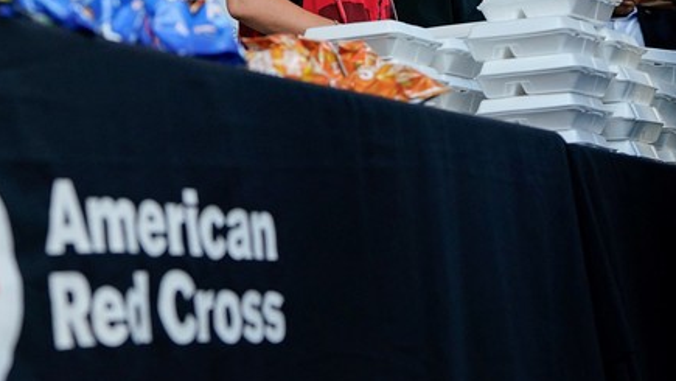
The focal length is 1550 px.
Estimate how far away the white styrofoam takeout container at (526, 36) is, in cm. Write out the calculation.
Edge pixels: (466, 42), (602, 35)
True size ≈ 28.1 cm
Apparent size = √((602 − 466)² + (42 − 35)²) = 136 px
Depth = focal length × true size ÷ apparent size = 1550 × 28.1 ÷ 136 = 320.3 cm
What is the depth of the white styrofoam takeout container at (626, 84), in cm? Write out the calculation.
Edge pixels: (606, 92), (655, 92)
True size ≈ 10.7 cm
Apparent size = 655 − 606 = 49 px
Depth = focal length × true size ÷ apparent size = 1550 × 10.7 ÷ 49 = 338.5 cm
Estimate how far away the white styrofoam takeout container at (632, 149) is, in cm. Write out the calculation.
Edge pixels: (606, 143), (657, 152)
True size ≈ 11.0 cm
Apparent size = √((657 − 606)² + (152 − 143)²) = 52 px
Depth = focal length × true size ÷ apparent size = 1550 × 11.0 ÷ 52 = 327.9 cm
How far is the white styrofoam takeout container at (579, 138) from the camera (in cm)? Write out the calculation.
Edge pixels: (556, 133), (606, 140)
True size ≈ 10.0 cm
Apparent size = √((606 − 556)² + (140 − 133)²) = 50 px
Depth = focal length × true size ÷ apparent size = 1550 × 10.0 ÷ 50 = 310.0 cm
